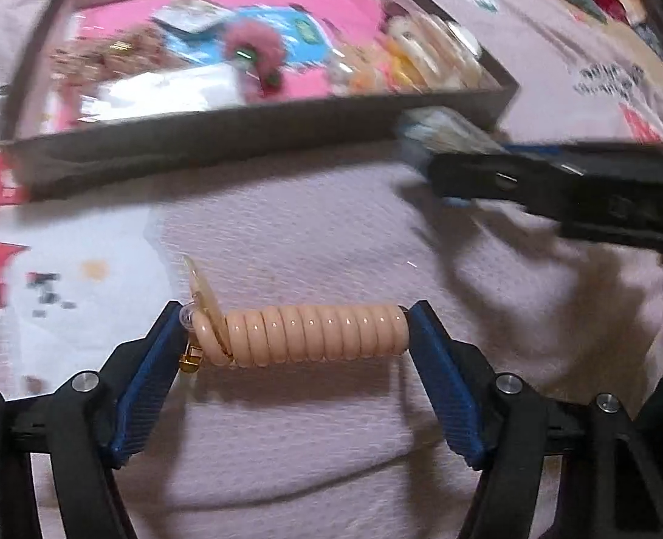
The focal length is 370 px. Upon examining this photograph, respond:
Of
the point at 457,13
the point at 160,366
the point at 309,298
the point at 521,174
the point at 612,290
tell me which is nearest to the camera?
the point at 160,366

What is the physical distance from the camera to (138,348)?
8.8 cm

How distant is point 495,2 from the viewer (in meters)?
0.355

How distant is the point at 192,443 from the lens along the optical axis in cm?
11.0

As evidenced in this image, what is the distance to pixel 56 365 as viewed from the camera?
10.7 cm

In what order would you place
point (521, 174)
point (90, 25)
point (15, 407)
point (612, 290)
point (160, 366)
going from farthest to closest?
point (90, 25), point (612, 290), point (521, 174), point (160, 366), point (15, 407)

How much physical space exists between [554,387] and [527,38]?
37.9cm

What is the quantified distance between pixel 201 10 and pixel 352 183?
0.178 meters

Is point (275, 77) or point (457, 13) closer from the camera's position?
point (275, 77)

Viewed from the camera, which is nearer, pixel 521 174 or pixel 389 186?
pixel 521 174

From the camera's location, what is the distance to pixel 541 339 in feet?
0.517

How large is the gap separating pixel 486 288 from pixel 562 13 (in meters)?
0.580

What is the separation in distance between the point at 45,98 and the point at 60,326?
14.6 cm

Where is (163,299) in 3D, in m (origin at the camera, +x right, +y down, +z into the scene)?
(-0.063, 0.013, 0.131)

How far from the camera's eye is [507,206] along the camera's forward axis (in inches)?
7.68

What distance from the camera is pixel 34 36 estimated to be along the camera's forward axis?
0.140m

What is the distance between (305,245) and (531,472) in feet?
0.398

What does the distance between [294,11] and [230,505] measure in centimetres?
31.9

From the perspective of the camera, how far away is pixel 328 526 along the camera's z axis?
109 millimetres

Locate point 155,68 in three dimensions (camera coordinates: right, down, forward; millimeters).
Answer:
(-90, -102, 157)

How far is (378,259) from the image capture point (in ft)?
0.523

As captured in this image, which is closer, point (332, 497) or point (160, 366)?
point (160, 366)

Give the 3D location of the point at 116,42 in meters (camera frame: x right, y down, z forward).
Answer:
(-0.116, -0.121, 0.152)
